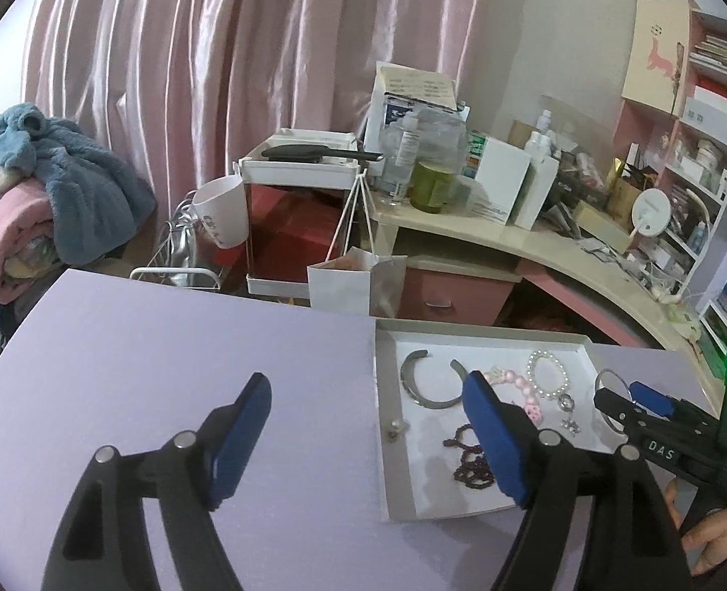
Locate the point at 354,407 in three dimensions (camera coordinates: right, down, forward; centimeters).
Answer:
(-0.8, 9.5, 25.0)

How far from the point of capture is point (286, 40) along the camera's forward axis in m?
0.604

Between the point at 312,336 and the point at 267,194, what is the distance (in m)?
0.456

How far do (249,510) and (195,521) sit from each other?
16.6 cm

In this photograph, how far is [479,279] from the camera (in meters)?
0.692

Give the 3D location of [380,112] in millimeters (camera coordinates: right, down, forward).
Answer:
(36, -399, 586)

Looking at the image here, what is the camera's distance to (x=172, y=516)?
4.3 cm

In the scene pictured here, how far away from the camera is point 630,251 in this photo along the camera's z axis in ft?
2.354

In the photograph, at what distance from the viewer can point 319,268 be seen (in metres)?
0.555

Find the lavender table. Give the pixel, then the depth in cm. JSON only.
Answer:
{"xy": [169, 353], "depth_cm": 25.1}

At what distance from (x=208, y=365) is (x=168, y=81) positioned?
0.839 meters

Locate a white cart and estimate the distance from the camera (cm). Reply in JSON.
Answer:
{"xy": [294, 168], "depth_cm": 47.3}

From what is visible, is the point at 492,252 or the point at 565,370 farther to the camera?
the point at 492,252

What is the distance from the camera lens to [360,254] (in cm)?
59.9

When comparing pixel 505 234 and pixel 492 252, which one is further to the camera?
pixel 492 252

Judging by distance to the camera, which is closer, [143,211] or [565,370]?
[565,370]

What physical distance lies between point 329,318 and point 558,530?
298mm

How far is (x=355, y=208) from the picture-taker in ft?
1.781

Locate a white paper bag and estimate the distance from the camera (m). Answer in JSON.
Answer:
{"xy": [354, 283], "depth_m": 0.548}

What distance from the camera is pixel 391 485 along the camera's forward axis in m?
0.197
